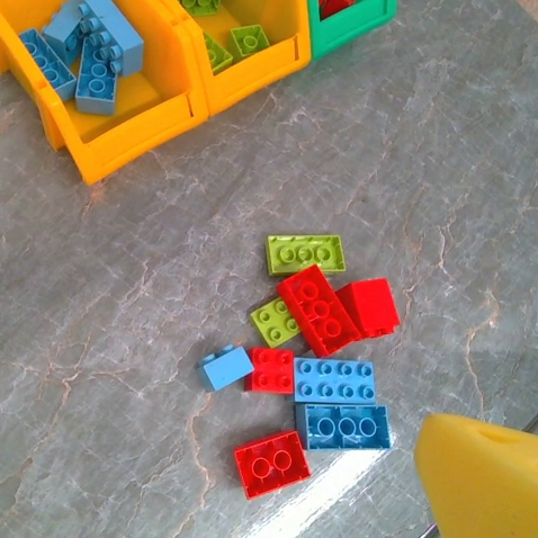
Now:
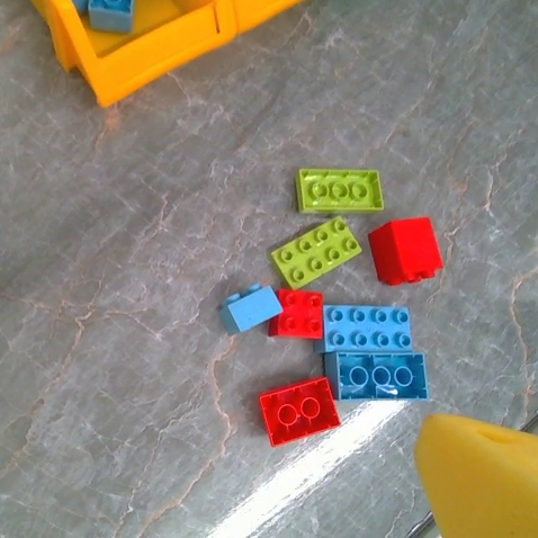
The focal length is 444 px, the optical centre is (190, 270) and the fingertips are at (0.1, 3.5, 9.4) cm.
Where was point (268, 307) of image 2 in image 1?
[240, 367]
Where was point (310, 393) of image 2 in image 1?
[281, 446]
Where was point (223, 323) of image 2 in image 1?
[201, 381]
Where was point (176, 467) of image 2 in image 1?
[157, 522]
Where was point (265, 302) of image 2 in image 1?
[237, 362]
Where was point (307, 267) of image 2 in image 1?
[284, 327]
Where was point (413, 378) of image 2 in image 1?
[377, 429]
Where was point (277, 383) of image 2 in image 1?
[252, 436]
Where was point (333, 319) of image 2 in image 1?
[302, 371]
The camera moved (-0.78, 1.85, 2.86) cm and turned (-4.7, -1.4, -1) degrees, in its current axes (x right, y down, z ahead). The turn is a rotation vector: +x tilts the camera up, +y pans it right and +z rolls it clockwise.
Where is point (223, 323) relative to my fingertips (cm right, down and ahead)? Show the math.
In image 1: (201, 381)
Lens distortion: small
Corrected for the turn = (201, 381) rotated by (4.7, 1.4, 1) degrees = (210, 343)
Disparity in y = 343 − 323 = 20 px
Pixels from centre = 343 − 270 = 73 px
Depth = (focal length × move down − pixels from centre × move ahead) / disparity = (444 × 1.85 − 73 × 2.86) / 20 = (821.4 − 208.78) / 20 = 612.62 / 20 = 30.6 cm
Right of the camera = (x − centre x) × depth / focal length = (223 − 190) × 30.6 / 444 = 2.3 cm
Down from the camera = (y − centre y) × depth / focal length = (323 − 270) × 30.6 / 444 = 3.7 cm
From the fingertips = (right, down, depth) − fingertips = (2.3, 3.7, 30.6) − (0.1, 3.5, 9.4) = (2.2, 0.2, 21.2) cm
Between the fingers? no
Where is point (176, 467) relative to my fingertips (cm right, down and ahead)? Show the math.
In image 1: (157, 522)
Lens distortion: small, but there's too little parallax to triangulate reliably
Depth ≈ 28.4 cm
Right of the camera = (x − centre x) × depth / focal length = (176 − 190) × 28.4 / 444 = -0.9 cm
Down from the camera = (y − centre y) × depth / focal length = (467 − 270) × 28.4 / 444 = 12.6 cm
From the fingertips = (right, down, depth) − fingertips = (-0.9, 12.6, 28.4) − (0.1, 3.5, 9.4) = (-1.0, 9.1, 19.0) cm
Between the fingers? no
